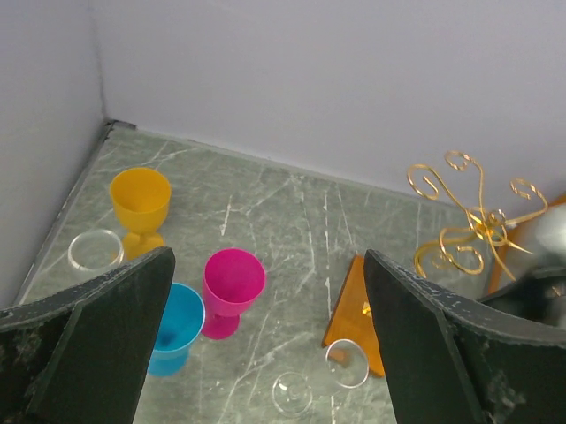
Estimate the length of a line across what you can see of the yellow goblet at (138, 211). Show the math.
Real size ≈ 7.7 cm
Edges: (116, 217), (168, 204)
Size in the image = √((168 - 116)² + (217 - 204)²) = 54 px
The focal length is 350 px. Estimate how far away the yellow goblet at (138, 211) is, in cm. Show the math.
Distance from the camera = focal length · real size / size in the image = 350 · 7.7 / 54 = 49.9 cm
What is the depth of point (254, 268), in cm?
49.7
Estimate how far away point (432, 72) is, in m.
0.664
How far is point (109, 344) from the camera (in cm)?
9.5
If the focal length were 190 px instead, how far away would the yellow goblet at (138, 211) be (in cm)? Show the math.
Distance from the camera = focal length · real size / size in the image = 190 · 7.7 / 54 = 27.1 cm
